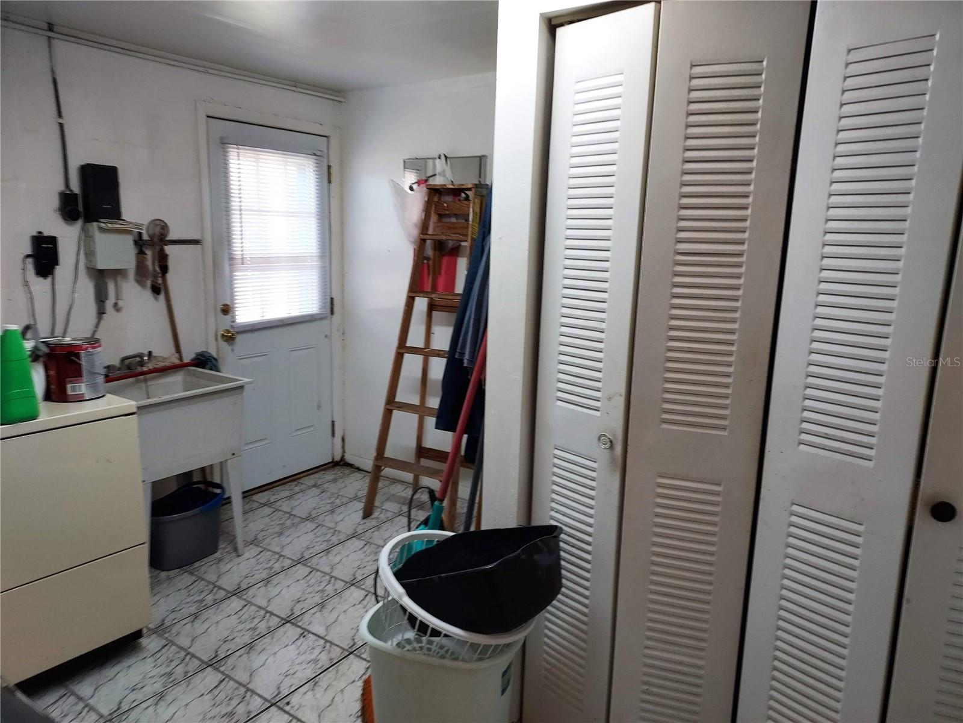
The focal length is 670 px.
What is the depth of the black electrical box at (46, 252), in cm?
279.4
